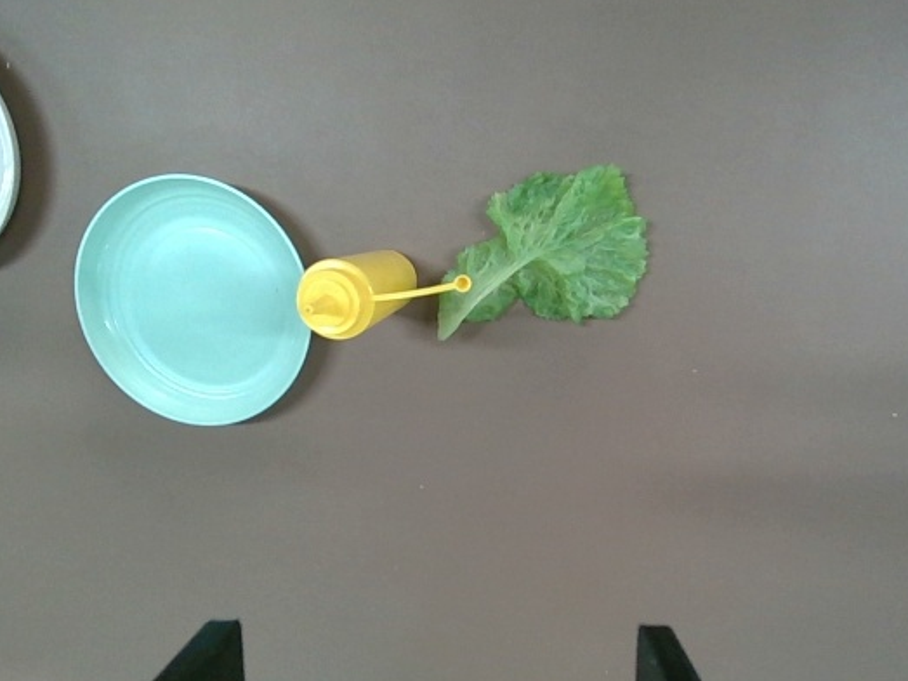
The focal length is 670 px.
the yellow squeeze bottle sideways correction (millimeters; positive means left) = 68
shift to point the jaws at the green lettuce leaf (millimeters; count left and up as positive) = [-71, 125]
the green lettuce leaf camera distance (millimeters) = 493
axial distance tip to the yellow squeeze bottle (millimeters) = 234
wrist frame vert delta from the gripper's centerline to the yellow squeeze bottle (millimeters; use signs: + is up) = 92
